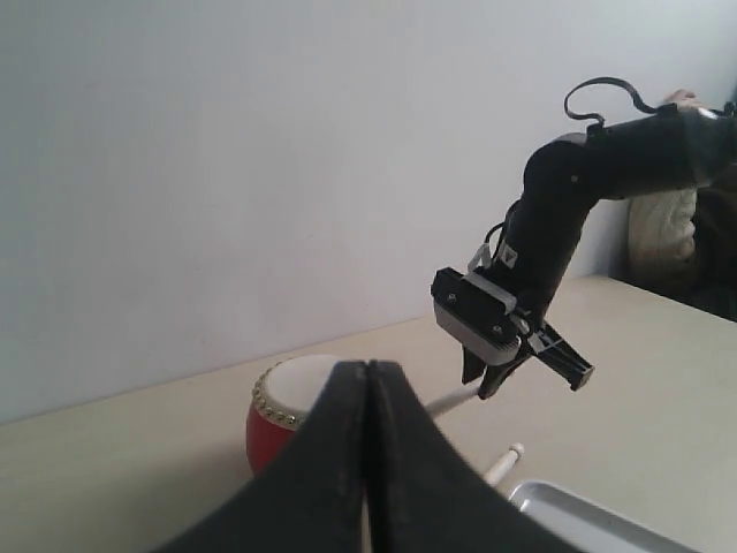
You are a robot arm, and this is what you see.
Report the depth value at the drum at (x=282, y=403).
19.2 in
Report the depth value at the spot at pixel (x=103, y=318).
25.5 in
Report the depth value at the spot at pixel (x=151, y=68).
23.0 in
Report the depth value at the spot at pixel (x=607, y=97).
37.1 in
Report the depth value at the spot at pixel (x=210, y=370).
29.1 in
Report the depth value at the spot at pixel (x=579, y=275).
41.9 in
